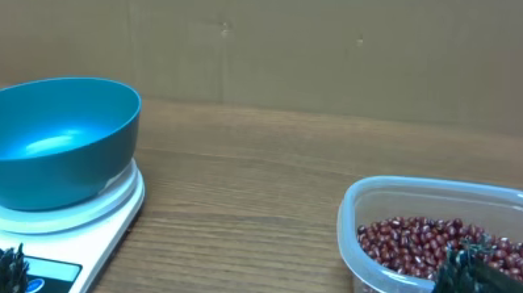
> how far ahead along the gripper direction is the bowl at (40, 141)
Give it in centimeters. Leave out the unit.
31.7
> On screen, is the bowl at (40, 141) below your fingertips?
no
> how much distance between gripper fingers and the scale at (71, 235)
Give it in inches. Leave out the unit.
11.4
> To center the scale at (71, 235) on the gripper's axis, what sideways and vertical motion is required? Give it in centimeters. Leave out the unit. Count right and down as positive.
-13.3, 16.2
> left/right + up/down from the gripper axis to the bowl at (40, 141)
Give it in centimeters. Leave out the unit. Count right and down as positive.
-20.2, 13.7
